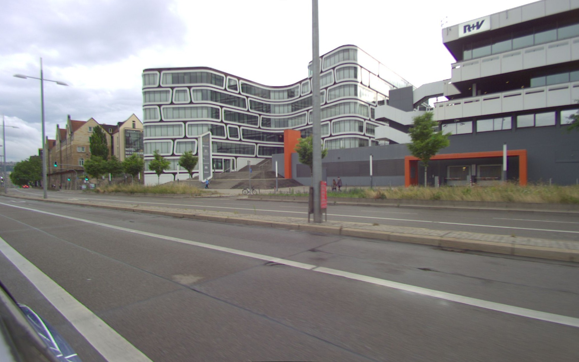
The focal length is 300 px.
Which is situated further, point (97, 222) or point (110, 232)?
point (97, 222)

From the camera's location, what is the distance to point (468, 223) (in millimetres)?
10489

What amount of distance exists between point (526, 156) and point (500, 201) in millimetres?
17337

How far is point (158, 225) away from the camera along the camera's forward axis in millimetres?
10657

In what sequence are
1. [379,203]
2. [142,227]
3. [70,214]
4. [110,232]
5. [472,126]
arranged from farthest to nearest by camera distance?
1. [472,126]
2. [379,203]
3. [70,214]
4. [142,227]
5. [110,232]

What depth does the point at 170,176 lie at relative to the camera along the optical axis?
6354cm

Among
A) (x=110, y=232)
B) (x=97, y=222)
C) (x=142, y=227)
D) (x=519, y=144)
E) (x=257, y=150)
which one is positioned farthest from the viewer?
(x=257, y=150)

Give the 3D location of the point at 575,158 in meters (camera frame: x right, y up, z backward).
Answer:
(28.09, 1.98, -29.09)

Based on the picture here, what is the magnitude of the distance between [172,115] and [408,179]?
4945 centimetres

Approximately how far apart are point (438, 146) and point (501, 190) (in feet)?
16.3

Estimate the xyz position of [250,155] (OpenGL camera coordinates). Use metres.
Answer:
(-8.29, 5.71, -72.19)

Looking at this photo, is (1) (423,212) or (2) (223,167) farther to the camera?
(2) (223,167)

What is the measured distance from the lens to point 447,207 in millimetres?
16765

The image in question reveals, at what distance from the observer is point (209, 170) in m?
54.2

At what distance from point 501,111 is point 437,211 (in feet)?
77.4

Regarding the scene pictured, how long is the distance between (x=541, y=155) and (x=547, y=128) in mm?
2655

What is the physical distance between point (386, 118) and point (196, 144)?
1507 inches

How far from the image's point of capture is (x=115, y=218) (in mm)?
13058

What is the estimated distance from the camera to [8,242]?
7.87 meters

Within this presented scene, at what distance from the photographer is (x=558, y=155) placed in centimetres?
2990

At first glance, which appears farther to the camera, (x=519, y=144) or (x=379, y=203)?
(x=519, y=144)

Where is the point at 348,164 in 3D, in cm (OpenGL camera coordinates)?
(944, 220, -4491)

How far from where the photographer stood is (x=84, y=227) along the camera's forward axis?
10.4 meters
